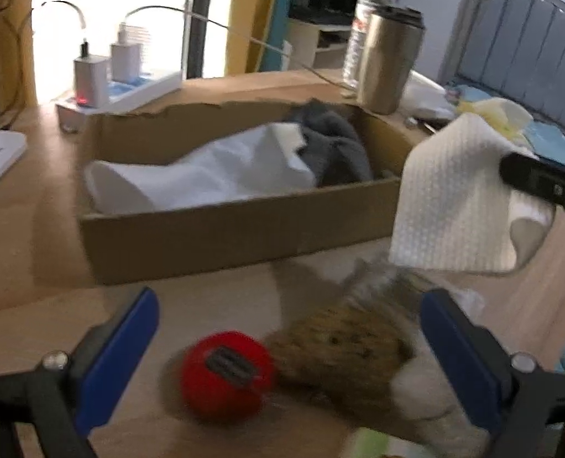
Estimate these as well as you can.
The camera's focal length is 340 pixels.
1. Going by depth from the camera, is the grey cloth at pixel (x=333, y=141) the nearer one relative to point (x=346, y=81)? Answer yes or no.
Yes.
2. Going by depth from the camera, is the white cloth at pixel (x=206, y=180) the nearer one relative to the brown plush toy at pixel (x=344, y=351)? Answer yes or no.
No.
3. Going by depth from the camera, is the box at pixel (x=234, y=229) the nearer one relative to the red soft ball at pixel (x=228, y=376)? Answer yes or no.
No.
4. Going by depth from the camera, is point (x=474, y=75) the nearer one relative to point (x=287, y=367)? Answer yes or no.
No.
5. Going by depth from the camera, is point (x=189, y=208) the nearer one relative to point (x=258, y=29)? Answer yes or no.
Yes.
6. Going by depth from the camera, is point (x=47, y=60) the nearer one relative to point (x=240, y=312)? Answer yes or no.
No.
